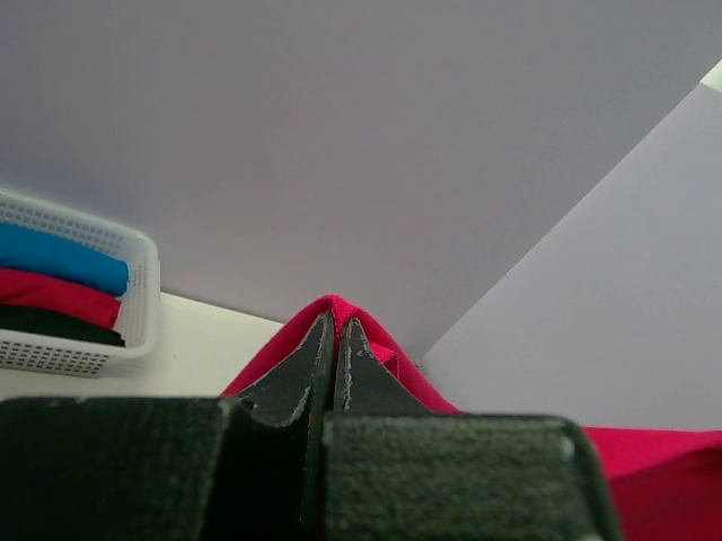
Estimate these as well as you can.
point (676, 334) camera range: 31 in.
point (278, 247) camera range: 33 in.
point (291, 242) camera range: 33 in.
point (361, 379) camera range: 4 in.
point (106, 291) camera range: 26 in.
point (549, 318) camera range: 38 in.
